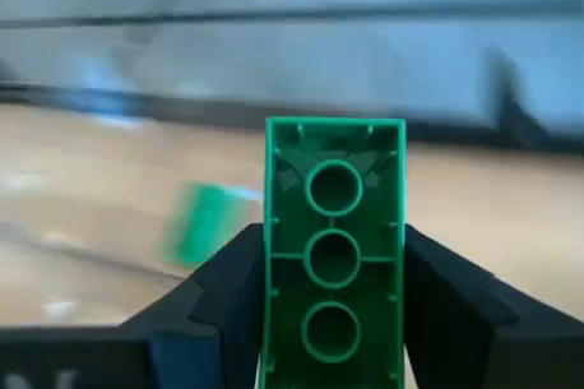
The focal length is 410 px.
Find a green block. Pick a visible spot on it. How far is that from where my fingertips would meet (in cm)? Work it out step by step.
Where the fingertips would meet: pixel (323, 251), depth ≈ 10.9 cm
Green block: pixel (332, 361), depth ≈ 8.7 cm
Ahead = object depth − fingertip depth = 8.7 − 10.9 = -2.2 cm
Right of the fingertips ≈ 0.0 cm
Down from the fingertips ≈ 2.0 cm
Distance = √(ahead² + right² + down²) = √((-2.2)² + 0.0² + 2.0²) = 3.0 cm
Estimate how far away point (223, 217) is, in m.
0.32
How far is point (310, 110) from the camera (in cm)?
33.2
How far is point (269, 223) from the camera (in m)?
0.10
